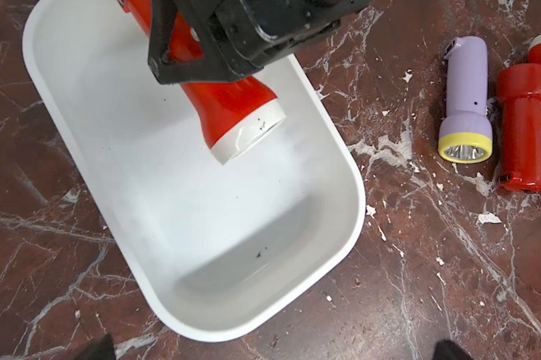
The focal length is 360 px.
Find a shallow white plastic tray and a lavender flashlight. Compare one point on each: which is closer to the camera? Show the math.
Shallow white plastic tray: pixel (230, 236), depth ≈ 29.3 cm
Lavender flashlight: pixel (464, 132), depth ≈ 33.1 cm
Comparison: 29.3 < 33.1
Closer to the camera: shallow white plastic tray
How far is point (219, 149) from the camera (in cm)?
20.1
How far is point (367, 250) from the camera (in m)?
0.32
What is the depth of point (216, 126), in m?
0.20
